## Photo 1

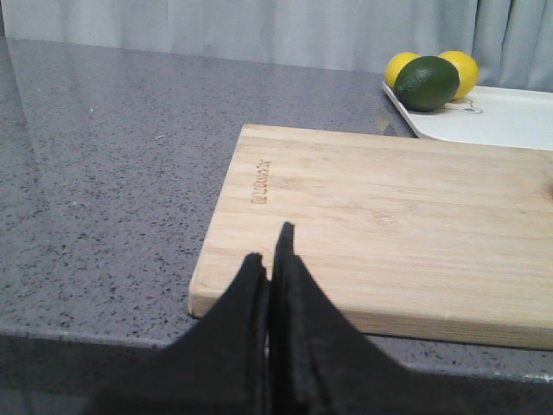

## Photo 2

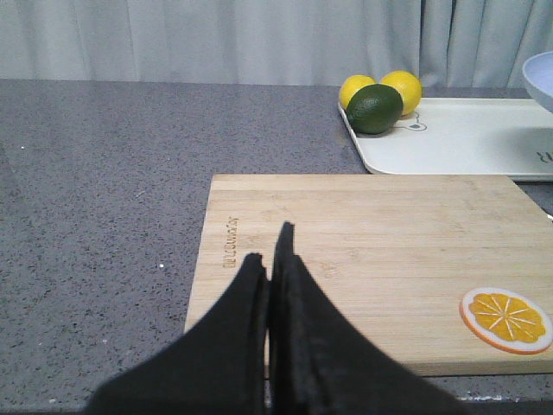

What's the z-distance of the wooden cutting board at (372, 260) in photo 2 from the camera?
Maybe 345 mm.
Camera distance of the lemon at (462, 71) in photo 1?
It's about 563 mm away.
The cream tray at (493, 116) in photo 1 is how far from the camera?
Close to 546 mm.
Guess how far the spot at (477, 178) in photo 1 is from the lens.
Roughly 333 mm from the viewpoint.
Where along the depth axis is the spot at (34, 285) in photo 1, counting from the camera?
Depth: 213 mm.
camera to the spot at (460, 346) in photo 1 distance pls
About 199 mm.
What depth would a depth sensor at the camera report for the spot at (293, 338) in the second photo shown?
It's roughly 82 mm from the lens.
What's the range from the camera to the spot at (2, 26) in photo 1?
I'd estimate 751 mm.
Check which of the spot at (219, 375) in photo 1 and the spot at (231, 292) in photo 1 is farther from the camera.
The spot at (231, 292) in photo 1, by depth.
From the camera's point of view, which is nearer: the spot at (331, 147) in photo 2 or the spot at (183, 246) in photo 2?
It looks like the spot at (183, 246) in photo 2 is nearer.
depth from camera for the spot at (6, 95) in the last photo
Approximately 710 mm.
